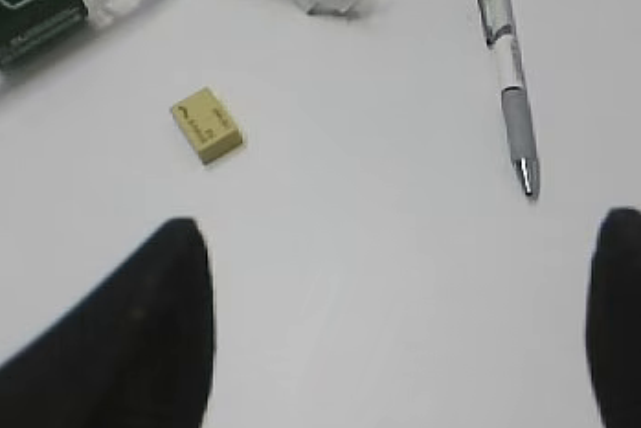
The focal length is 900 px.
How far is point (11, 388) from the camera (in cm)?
7.8
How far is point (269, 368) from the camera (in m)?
0.356
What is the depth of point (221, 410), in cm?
34.8
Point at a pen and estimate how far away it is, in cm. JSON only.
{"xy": [494, 4], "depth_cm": 45.0}
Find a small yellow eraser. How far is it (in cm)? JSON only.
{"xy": [206, 120], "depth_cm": 42.0}
